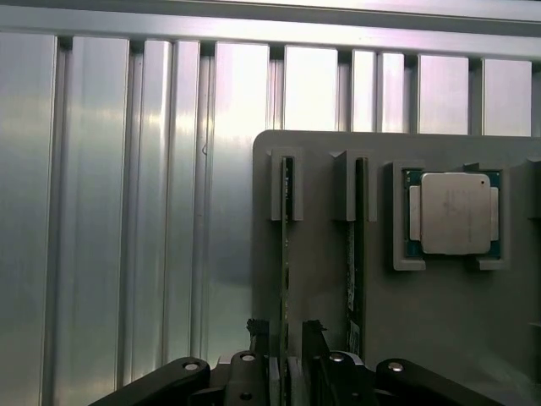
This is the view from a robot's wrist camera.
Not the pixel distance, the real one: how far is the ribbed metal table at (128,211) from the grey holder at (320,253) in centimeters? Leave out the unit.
10.9
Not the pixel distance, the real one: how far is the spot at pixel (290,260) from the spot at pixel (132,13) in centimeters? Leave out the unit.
16.6
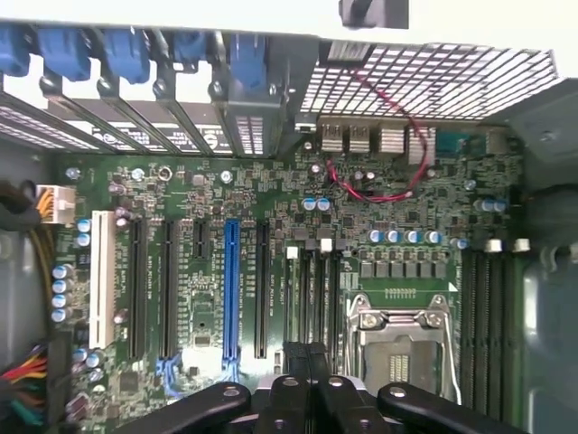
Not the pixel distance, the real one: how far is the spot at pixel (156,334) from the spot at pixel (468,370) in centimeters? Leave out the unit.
22.0
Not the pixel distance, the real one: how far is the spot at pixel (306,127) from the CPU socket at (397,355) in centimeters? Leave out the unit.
16.7
